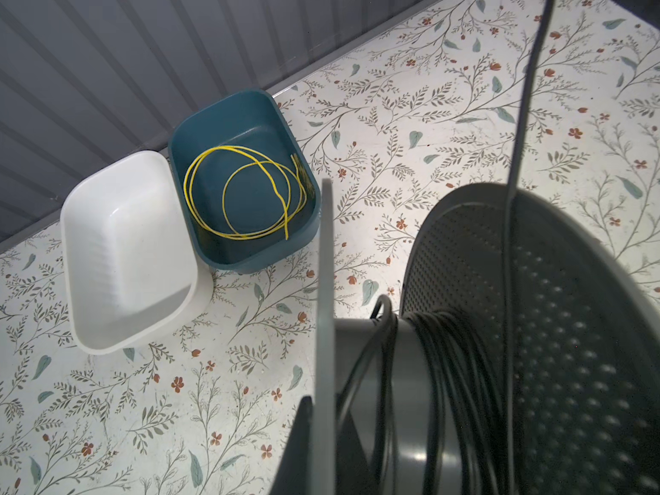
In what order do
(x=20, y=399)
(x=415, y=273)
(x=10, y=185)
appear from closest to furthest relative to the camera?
(x=415, y=273), (x=20, y=399), (x=10, y=185)

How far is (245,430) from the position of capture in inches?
12.87

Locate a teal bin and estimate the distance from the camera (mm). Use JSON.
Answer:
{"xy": [221, 104], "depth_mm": 417}

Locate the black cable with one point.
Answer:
[442,367]

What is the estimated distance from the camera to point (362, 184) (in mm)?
415

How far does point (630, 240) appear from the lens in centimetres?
34.5

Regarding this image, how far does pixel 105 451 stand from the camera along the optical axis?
33.6 cm

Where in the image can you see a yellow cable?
(242, 191)

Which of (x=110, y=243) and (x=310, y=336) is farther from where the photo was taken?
(x=110, y=243)

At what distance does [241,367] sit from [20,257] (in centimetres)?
42.4

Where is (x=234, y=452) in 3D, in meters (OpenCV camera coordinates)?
(-0.109, 0.217, 0.321)

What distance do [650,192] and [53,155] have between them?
0.825m

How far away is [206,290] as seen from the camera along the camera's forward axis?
0.356 metres

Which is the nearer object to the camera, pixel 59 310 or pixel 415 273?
pixel 415 273

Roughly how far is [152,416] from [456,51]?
662 mm

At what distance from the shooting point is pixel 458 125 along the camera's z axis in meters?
0.427

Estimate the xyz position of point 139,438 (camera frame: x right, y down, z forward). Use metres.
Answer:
(-0.230, 0.215, 0.337)

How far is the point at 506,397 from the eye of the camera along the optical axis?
0.090 metres

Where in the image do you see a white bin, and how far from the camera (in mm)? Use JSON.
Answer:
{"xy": [127, 253], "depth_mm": 423}

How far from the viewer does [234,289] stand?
386 millimetres

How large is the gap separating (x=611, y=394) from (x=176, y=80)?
554 mm
